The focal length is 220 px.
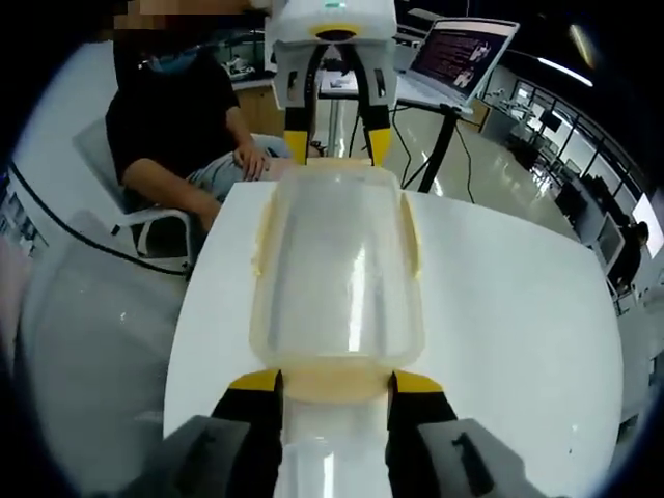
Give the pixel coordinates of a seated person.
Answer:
(176, 115)

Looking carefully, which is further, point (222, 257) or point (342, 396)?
point (222, 257)

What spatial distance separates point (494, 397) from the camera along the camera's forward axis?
0.164m

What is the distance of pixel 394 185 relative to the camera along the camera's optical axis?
0.174 m

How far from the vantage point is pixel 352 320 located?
125 millimetres

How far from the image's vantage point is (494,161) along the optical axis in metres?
2.342

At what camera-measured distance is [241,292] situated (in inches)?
8.55

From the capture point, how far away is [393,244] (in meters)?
0.147

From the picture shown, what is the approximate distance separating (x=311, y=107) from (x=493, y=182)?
2763 millimetres

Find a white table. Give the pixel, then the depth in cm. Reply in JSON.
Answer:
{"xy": [519, 311], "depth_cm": 22.5}

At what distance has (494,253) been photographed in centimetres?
27.9

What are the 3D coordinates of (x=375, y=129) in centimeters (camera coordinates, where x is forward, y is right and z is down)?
(16.5, 3.7, -12.2)

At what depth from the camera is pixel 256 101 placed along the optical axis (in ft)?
3.624

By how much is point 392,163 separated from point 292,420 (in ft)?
6.742

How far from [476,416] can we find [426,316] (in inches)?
5.31

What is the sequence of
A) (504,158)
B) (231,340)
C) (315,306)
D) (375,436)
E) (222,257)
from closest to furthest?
1. (315,306)
2. (375,436)
3. (231,340)
4. (222,257)
5. (504,158)

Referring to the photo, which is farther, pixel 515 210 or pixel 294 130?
pixel 515 210

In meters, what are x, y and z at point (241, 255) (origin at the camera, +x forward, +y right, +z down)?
(0.242, -0.109, -0.012)

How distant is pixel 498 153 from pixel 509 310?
4166 mm

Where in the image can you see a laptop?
(461, 52)
